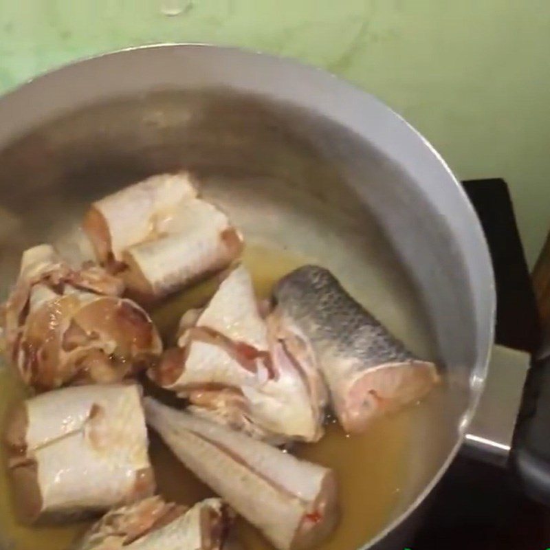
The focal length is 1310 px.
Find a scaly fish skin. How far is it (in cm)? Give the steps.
Position in the image: (351, 348)
Edge pixels: (287, 275), (402, 405)
Size in pixels = √((402 − 287)² + (405 − 275)²) = 174 px
Physical size ≈ 8.4 cm
Distance = focal length × physical size / size in pixels = 1310 × 8.4 / 174 = 63.2 cm
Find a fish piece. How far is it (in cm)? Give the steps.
Position in the image: (242, 370)
Edge pixels: (187, 312), (311, 440)
Size in pixels = √((311 − 187)² + (440 − 312)²) = 178 px
Physical size ≈ 8.4 cm
Distance = focal length × physical size / size in pixels = 1310 × 8.4 / 178 = 61.8 cm
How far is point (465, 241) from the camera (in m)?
0.59
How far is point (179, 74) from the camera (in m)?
0.62
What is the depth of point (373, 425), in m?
0.65
